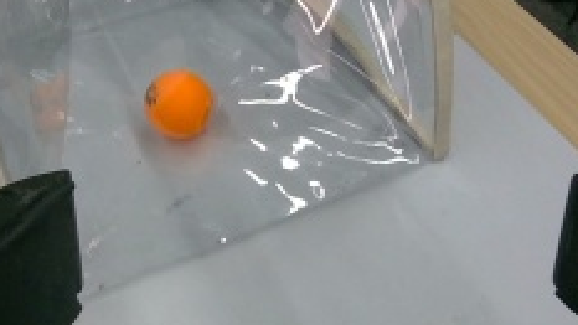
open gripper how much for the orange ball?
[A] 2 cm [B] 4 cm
[B]
